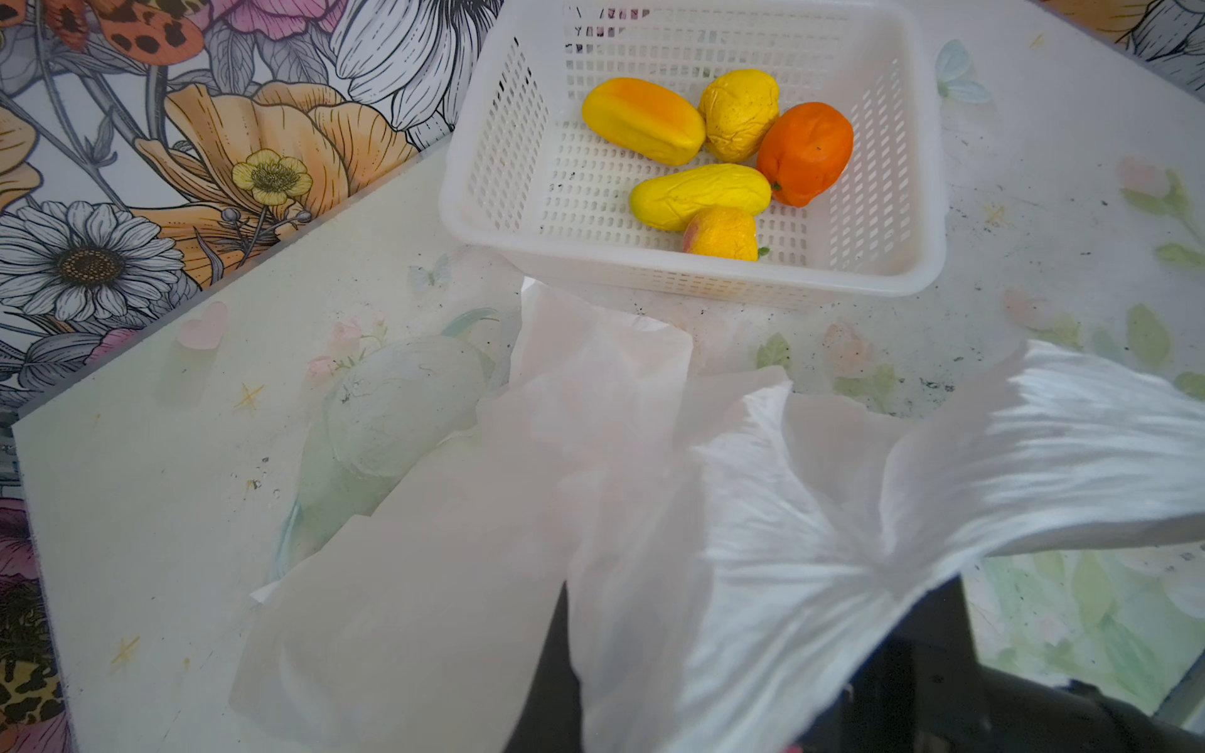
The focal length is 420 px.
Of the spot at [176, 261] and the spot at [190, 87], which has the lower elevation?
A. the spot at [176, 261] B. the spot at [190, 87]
A
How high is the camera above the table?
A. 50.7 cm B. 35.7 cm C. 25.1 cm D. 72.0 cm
B
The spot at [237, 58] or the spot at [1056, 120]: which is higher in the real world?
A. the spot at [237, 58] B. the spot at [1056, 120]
A
